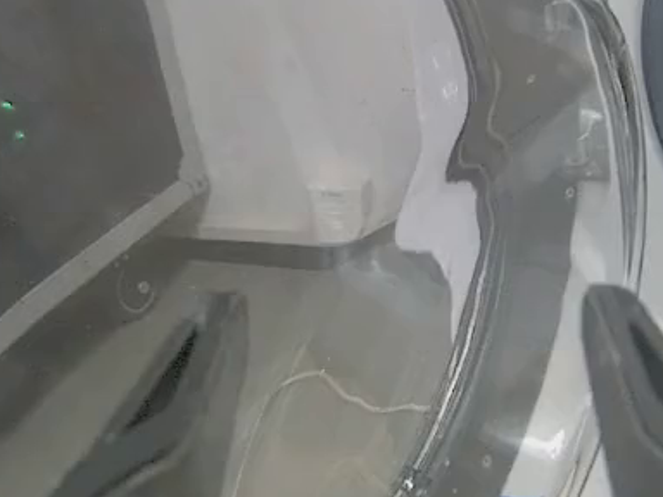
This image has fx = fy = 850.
Pixel (190,233) appears at a camera distance of 236 mm.
Looking at pixel (384,294) and pixel (121,121), what sits nearer the lens is pixel (121,121).
The distance from pixel (265,116) to pixel (392,268) is 62 mm.
